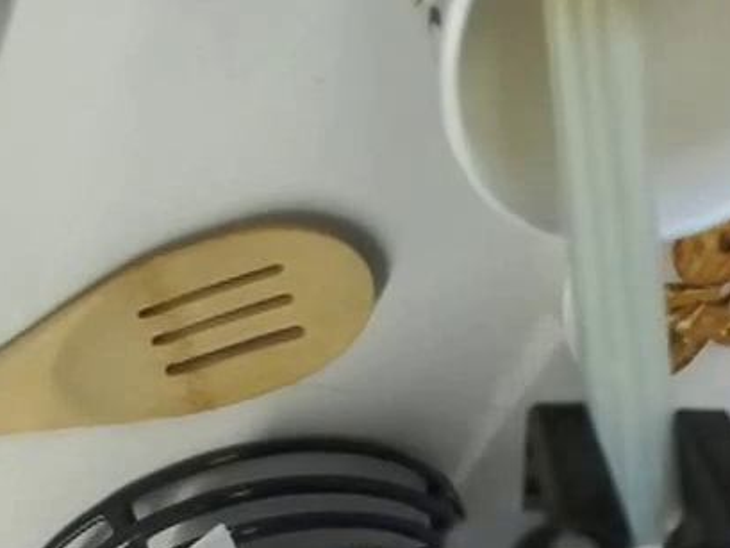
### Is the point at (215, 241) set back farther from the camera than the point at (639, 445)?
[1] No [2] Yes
2

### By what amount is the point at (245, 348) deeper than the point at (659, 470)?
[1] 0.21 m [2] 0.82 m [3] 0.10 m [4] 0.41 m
1

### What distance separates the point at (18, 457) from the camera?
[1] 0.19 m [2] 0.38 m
2

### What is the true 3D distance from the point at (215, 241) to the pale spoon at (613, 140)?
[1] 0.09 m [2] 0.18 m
2

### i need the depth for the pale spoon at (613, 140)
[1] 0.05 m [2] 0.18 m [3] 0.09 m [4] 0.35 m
2

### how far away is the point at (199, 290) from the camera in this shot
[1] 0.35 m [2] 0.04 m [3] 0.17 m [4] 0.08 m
1

